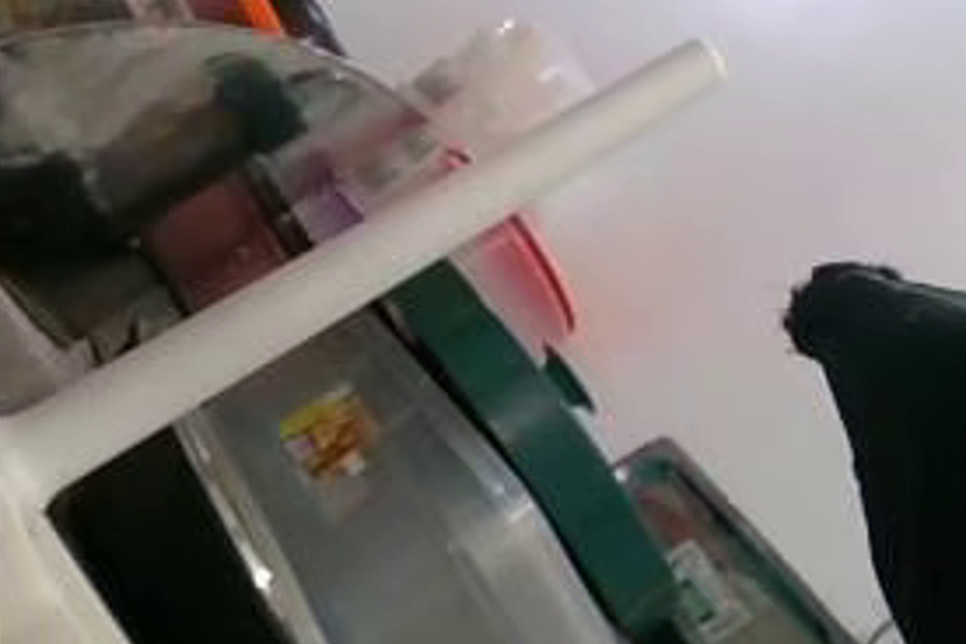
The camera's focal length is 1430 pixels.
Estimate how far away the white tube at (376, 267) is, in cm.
67.2
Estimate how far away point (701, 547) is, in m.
1.046
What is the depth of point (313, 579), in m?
0.826
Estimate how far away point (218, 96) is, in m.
1.149
